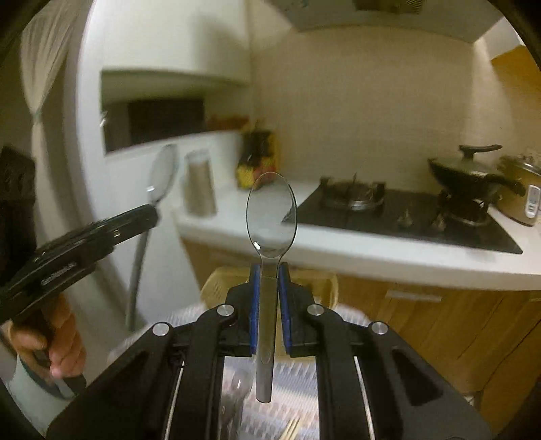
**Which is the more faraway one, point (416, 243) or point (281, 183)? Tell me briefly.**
Point (416, 243).

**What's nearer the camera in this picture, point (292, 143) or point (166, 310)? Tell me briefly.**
Pretty sure it's point (166, 310).

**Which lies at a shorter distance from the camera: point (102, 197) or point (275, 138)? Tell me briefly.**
That's point (102, 197).

